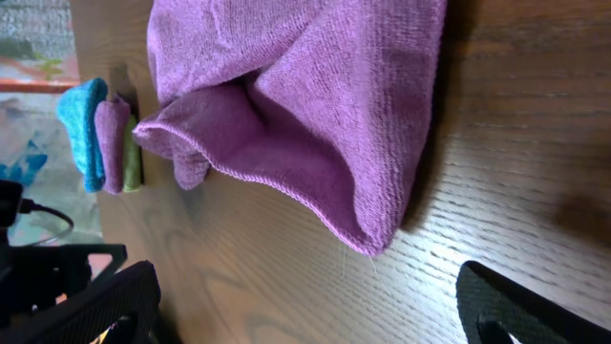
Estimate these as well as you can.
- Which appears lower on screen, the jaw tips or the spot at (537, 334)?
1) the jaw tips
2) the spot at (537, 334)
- 2
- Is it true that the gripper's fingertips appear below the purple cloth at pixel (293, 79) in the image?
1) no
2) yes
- 2
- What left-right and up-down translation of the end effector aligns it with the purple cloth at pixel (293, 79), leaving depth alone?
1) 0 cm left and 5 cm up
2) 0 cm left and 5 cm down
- 1
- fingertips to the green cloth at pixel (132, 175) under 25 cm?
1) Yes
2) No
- 2
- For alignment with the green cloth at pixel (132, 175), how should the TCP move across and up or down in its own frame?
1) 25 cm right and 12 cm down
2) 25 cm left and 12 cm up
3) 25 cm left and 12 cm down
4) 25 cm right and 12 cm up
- 3
